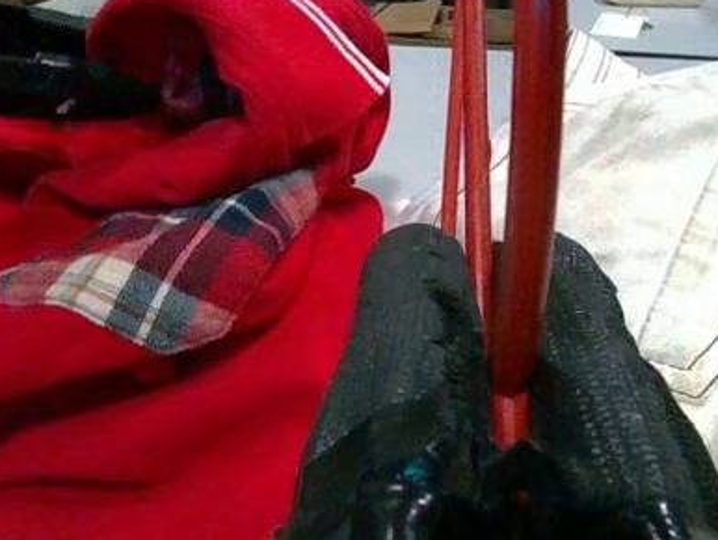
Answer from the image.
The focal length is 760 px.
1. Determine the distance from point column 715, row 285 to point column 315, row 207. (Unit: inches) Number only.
5.4
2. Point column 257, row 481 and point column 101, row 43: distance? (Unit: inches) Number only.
7.0
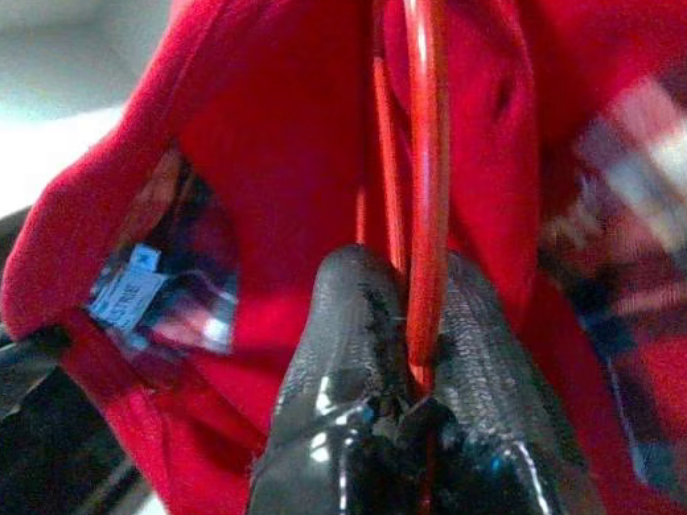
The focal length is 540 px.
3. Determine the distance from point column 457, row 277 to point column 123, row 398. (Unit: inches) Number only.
7.3
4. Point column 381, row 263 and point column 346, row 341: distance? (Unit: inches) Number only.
0.8
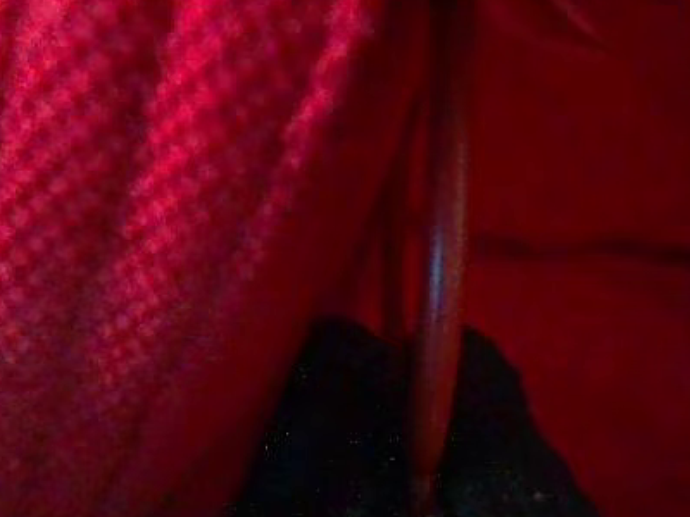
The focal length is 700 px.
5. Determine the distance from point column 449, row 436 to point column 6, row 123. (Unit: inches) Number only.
1.8
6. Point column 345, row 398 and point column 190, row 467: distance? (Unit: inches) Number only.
0.6
